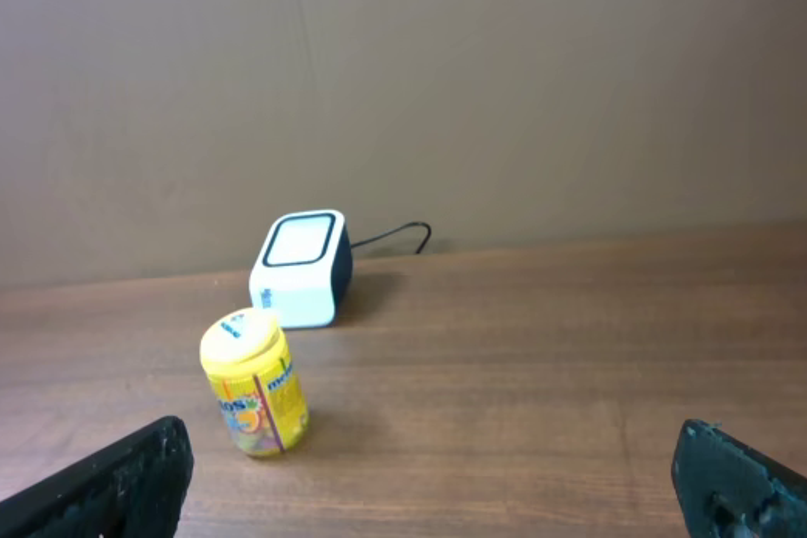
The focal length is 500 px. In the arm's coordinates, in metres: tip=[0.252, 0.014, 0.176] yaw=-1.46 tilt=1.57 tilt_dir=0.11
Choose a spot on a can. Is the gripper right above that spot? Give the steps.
Can: pixel (246, 360)
Going straight down, the gripper lands: below the image
Error right in the image ~ -0.139 m
Error up in the image ~ 0.197 m
Image right, in the arm's axes = (cos(yaw), sin(yaw)) = (cos(-1.46), sin(-1.46)) = (0.111, -0.994)
Image up, in the arm's axes = (-sin(yaw), cos(yaw)) = (0.994, 0.111)
Move = error right * image right + error up * image up = -0.139 * (0.111, -0.994) + 0.197 * (0.994, 0.111) = (0.180, 0.160) m
Goal = tip + move = (0.252, 0.014) + (0.180, 0.160) = (0.432, 0.174) m
Distance to move = sqrt(0.180**2 + 0.160**2) = 0.241 m
Lined up (within 0.02 m)? 0.241 >= 0.02, so no
